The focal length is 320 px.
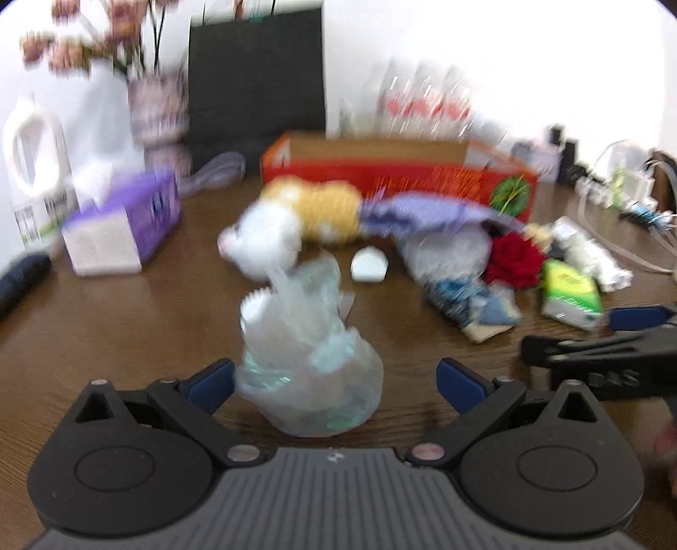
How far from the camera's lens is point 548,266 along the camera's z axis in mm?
217

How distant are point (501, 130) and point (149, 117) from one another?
2.288 feet

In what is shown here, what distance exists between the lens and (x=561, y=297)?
0.181m

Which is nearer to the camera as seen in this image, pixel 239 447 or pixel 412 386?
pixel 239 447

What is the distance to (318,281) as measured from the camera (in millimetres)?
107

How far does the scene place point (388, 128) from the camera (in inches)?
21.99

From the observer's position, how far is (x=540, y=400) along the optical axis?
78 mm

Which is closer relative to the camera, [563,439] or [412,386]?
[563,439]

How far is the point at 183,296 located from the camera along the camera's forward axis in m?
0.228

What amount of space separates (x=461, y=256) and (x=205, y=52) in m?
0.545

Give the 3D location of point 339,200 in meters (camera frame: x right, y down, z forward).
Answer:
(0.001, -0.071, 0.266)

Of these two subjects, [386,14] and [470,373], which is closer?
[470,373]

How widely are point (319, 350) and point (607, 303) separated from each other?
269mm

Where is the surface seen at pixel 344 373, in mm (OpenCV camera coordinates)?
(2, 29, 100)

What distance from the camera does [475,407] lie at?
0.076 metres

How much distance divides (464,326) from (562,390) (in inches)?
4.06

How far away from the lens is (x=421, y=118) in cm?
54.3

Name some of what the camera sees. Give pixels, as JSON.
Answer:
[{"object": "shiny clear plastic bag", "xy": [308, 363]}]
